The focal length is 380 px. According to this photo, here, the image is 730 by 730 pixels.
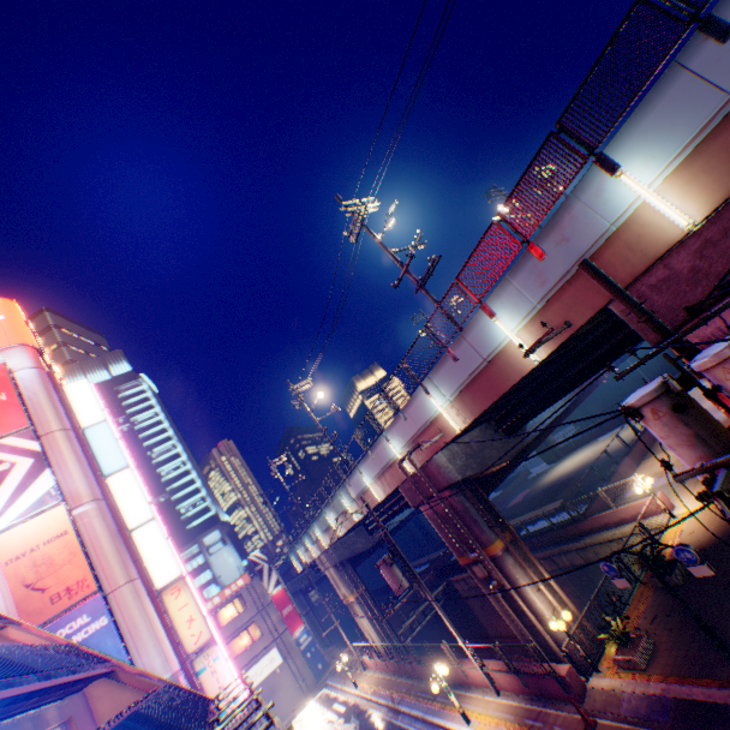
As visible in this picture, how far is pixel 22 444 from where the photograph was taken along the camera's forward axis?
19430 millimetres

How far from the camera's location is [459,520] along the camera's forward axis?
16572 mm

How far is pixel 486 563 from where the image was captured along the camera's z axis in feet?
53.0

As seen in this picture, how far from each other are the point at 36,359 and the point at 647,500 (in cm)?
3445

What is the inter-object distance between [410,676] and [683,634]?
59.2 ft

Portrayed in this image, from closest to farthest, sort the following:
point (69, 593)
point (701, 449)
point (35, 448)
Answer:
point (701, 449) → point (69, 593) → point (35, 448)

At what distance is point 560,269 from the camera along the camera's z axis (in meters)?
10.2

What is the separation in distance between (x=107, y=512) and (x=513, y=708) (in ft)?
67.3

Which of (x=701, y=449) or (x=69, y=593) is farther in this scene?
(x=69, y=593)

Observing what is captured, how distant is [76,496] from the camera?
1966 centimetres

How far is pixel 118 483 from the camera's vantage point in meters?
22.0

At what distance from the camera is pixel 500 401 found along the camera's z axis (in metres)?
16.1

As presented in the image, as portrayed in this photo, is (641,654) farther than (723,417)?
No

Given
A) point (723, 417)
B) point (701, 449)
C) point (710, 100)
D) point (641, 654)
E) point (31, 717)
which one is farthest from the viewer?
point (723, 417)

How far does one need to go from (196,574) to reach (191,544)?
4.75 metres

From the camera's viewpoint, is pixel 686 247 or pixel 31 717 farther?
pixel 31 717

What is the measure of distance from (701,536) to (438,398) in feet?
40.0

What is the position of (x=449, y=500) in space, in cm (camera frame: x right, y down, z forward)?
(373, 590, 1683)

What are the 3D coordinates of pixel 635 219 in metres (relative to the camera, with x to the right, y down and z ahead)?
(6.13, -3.30, 8.52)

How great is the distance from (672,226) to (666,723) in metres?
12.8

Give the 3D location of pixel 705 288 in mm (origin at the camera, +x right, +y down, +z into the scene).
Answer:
(6717, -1504, 7426)

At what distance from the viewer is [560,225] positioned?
9.75m

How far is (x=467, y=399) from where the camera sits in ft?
48.2
